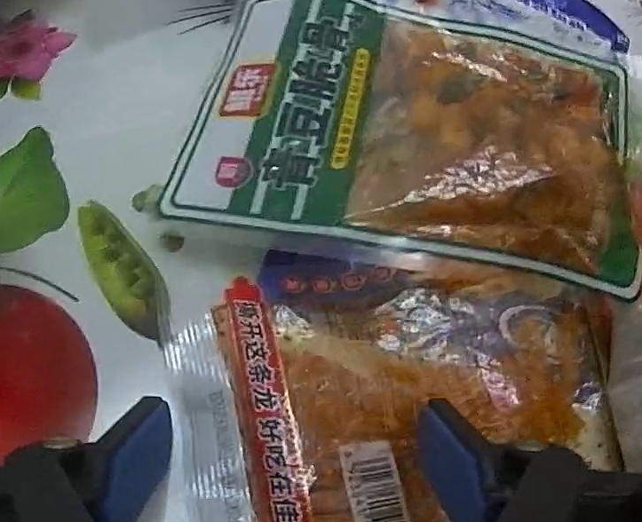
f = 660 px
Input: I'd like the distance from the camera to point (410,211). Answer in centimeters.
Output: 18.5
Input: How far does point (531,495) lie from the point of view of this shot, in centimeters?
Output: 8.5
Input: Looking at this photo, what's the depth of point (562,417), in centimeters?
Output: 17.9
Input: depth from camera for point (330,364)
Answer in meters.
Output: 0.171
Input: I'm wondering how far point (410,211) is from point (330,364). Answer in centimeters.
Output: 4.9
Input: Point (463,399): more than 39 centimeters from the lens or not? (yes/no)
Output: No
